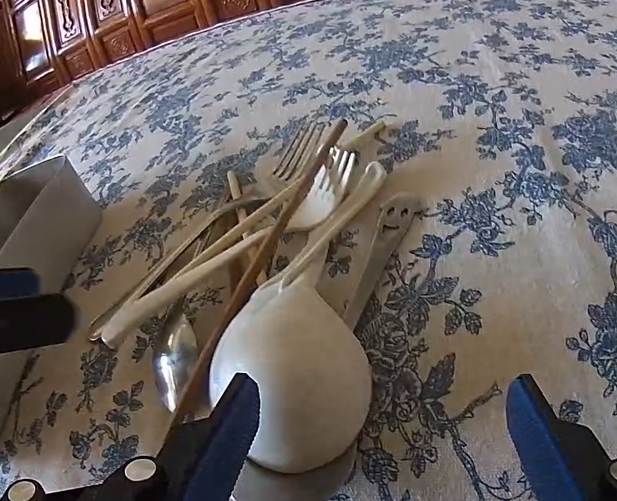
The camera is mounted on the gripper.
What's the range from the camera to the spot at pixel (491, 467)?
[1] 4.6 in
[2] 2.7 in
1
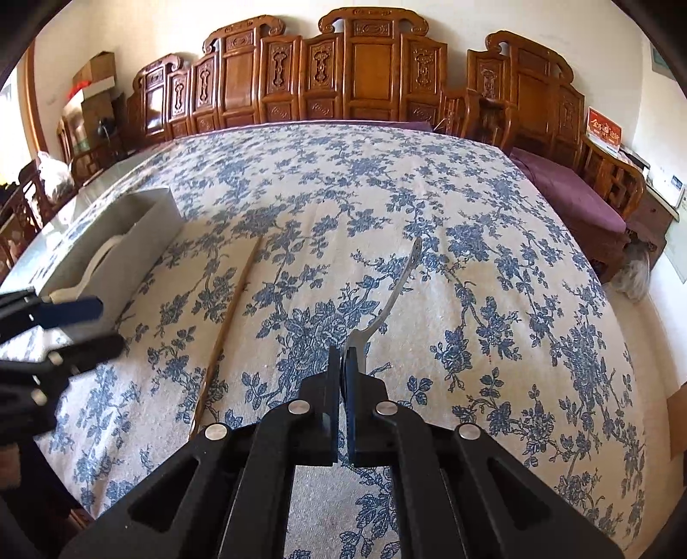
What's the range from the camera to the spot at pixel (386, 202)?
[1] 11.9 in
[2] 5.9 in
1
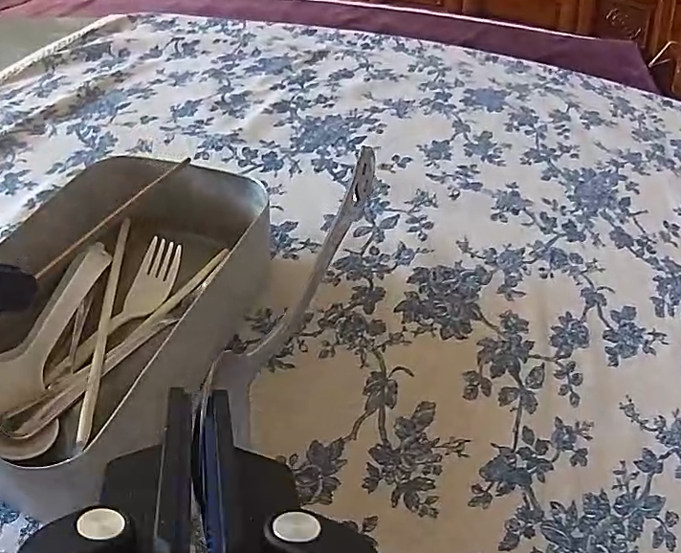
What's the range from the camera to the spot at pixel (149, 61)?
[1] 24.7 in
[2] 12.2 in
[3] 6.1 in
1
